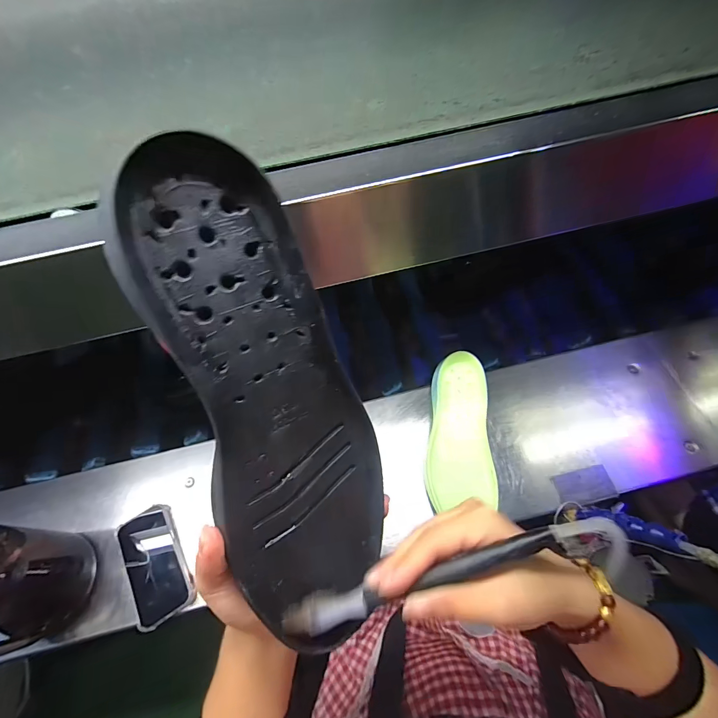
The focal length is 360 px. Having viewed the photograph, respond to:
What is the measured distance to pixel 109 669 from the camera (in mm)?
898

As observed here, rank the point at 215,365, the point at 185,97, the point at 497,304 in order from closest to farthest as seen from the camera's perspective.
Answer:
the point at 215,365 < the point at 185,97 < the point at 497,304

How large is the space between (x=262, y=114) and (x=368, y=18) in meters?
0.231

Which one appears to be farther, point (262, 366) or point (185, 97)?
point (185, 97)

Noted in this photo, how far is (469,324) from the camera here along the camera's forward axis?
2.615 ft

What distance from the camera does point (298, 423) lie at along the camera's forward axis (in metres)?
0.233

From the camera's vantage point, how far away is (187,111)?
1.149 feet

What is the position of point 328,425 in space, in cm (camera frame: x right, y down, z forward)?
(-2.1, 4.5, 24.4)

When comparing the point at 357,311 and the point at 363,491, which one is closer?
the point at 363,491

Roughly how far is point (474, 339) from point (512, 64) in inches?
20.48

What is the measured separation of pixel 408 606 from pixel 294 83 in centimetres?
46.1

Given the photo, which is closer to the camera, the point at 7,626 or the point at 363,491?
the point at 363,491

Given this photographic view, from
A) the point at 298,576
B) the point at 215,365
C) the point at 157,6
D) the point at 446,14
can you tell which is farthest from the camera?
the point at 157,6

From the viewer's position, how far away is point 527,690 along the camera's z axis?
35.5 cm

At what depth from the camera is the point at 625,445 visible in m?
0.588

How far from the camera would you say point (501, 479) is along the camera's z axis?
0.559 m

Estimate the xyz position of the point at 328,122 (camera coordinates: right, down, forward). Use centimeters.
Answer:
(-2.7, -21.0, 31.8)

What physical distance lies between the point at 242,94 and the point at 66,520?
0.643m

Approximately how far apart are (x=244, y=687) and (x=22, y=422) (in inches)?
28.56

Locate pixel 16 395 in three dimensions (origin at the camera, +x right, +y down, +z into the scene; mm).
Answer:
(-643, 68, 671)

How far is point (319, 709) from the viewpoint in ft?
1.277

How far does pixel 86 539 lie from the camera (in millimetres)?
536

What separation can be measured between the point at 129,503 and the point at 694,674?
2.277 feet
